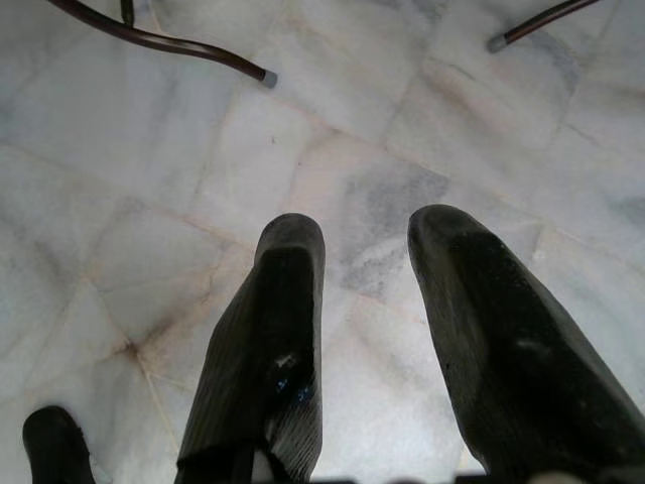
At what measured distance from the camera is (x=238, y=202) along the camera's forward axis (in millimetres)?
695

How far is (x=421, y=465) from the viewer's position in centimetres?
64.4

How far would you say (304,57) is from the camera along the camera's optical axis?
0.758 meters

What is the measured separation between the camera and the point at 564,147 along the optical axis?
775 millimetres

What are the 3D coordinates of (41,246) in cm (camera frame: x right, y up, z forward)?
(-45.1, -1.6, 65.5)

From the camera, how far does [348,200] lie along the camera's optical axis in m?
0.714

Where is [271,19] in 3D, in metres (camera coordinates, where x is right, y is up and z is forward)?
(-0.097, 0.407, 0.767)

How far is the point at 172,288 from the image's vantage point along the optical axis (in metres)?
0.660

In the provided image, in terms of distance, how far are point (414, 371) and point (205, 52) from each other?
61.0 cm

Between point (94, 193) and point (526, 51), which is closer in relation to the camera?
point (94, 193)

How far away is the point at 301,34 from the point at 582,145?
57.2 centimetres

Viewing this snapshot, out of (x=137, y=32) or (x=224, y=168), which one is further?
(x=224, y=168)

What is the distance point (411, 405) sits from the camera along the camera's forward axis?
25.99 inches

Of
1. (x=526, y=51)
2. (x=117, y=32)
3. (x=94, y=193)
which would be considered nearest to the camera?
(x=117, y=32)

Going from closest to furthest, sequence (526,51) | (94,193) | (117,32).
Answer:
(117,32)
(94,193)
(526,51)

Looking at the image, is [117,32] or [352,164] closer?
[117,32]

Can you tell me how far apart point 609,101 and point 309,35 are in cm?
60.4

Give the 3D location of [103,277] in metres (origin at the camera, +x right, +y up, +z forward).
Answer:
(-0.352, -0.066, 0.655)

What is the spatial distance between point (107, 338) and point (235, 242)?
247 mm

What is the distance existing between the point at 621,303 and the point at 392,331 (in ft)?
1.353

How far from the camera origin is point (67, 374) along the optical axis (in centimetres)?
62.5

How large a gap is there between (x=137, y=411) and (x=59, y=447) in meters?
0.110

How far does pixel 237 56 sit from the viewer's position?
673mm
